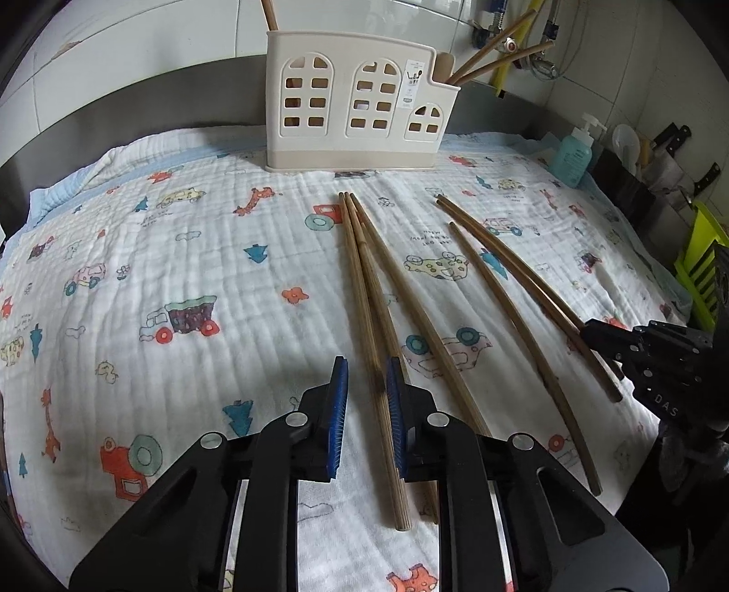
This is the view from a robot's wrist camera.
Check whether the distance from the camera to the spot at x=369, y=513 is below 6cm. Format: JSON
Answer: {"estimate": false}
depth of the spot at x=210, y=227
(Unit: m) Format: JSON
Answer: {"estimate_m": 0.185}
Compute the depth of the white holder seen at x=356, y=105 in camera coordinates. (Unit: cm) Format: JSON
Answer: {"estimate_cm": 21.3}
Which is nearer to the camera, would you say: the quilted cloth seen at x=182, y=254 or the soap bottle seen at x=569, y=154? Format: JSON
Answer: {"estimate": "quilted cloth"}
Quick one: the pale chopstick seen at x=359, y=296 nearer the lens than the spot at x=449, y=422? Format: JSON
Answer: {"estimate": false}
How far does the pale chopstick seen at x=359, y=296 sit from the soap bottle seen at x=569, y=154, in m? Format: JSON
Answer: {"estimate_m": 0.515}
